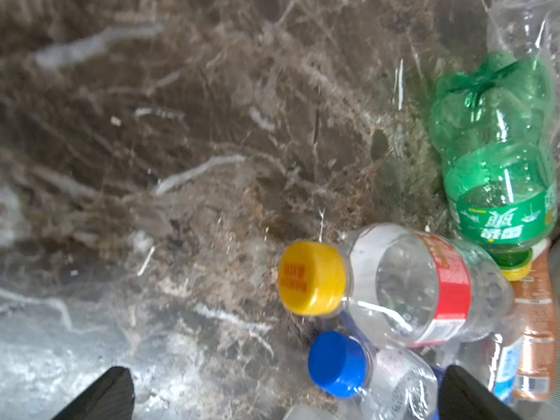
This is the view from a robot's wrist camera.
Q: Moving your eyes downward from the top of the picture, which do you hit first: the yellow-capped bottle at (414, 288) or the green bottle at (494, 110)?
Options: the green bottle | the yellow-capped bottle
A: the green bottle
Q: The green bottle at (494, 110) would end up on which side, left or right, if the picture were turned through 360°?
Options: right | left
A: right
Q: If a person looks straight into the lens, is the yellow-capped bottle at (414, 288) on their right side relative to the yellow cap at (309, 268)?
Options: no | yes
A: no
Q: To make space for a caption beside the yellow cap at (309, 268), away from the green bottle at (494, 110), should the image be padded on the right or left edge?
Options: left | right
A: left
